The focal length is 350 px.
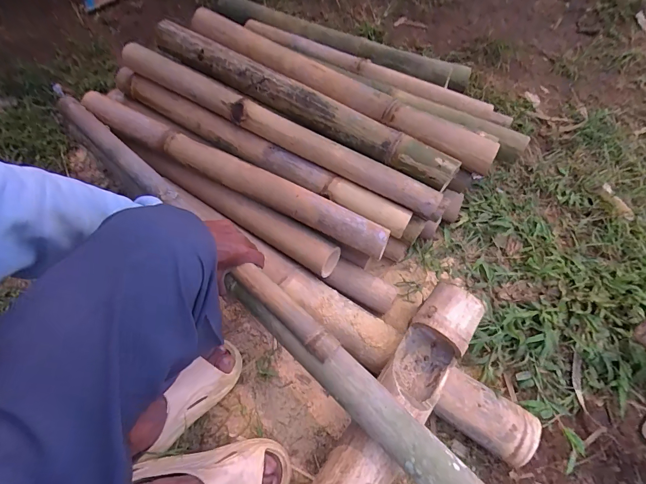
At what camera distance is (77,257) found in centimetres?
31.2

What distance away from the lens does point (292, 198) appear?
0.64m

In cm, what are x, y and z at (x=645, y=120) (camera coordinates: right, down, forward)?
(87.0, -32.8, 95.1)

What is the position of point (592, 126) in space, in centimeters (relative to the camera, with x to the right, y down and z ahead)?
(70.5, -30.3, 92.5)

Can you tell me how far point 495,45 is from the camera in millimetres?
1018

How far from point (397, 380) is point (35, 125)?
112.5cm

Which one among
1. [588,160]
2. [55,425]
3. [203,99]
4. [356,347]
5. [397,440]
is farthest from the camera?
[588,160]

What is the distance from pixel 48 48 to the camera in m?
1.11

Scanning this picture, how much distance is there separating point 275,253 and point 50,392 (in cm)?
42.5

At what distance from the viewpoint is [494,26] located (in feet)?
3.32

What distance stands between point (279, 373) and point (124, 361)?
0.38 metres

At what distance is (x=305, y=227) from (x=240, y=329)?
244 millimetres

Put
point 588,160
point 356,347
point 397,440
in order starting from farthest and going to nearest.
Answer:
point 588,160
point 356,347
point 397,440

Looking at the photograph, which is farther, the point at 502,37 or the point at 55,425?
the point at 502,37

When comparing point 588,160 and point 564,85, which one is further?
point 564,85

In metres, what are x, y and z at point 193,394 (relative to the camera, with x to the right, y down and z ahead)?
(-0.213, 0.251, 0.579)

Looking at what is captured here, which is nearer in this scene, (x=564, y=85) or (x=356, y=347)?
(x=356, y=347)

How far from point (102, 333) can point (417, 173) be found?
51.8 centimetres

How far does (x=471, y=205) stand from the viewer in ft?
2.70

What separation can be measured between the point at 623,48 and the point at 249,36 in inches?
44.39

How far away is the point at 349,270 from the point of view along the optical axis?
0.70 m

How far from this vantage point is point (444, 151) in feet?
2.04

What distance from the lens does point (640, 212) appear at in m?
0.82
